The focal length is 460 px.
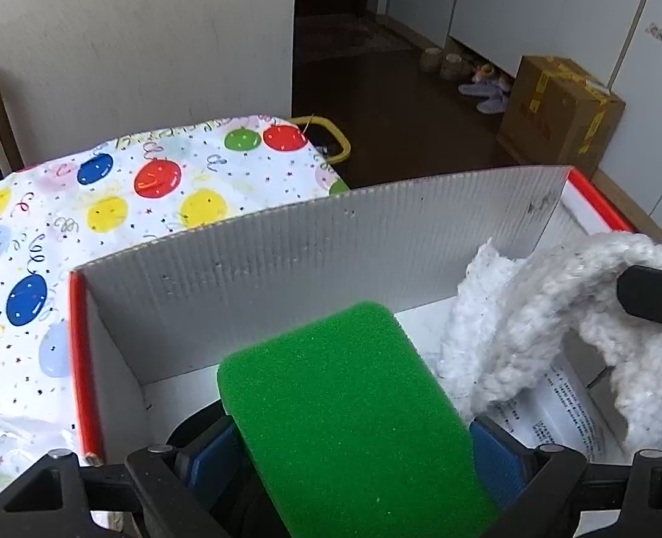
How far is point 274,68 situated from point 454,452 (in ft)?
3.895

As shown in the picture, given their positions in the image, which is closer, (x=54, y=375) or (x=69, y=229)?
(x=54, y=375)

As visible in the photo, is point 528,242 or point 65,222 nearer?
point 528,242

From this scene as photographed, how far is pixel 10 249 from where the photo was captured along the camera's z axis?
0.317 meters

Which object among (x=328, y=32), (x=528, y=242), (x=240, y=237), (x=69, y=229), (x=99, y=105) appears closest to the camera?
(x=240, y=237)

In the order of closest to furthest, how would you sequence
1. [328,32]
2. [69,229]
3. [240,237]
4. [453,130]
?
[240,237], [69,229], [453,130], [328,32]

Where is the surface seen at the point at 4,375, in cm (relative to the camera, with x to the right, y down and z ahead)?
(-22.3, 6.5, 24.8)

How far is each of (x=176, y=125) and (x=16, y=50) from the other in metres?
0.487

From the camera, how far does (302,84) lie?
200.6cm

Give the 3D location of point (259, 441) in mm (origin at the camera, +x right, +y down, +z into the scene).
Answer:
(-22, 51, 129)

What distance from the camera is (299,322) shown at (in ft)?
0.860

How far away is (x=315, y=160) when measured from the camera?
0.399 meters

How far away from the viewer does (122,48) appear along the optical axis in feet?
2.967

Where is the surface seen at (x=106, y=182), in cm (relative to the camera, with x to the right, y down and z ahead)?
(-20.0, -8.1, 37.1)

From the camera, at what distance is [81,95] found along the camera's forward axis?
36.68 inches

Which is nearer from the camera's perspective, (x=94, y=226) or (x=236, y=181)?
(x=94, y=226)

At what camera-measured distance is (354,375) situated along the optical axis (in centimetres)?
14.4

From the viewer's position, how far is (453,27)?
6.943 ft

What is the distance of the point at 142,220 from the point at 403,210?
0.218m

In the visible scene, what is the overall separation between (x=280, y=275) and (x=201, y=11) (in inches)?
38.46

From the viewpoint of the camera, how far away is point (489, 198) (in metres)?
0.244

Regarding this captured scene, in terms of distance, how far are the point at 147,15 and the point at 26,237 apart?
800 millimetres

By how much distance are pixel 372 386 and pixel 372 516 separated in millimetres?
41
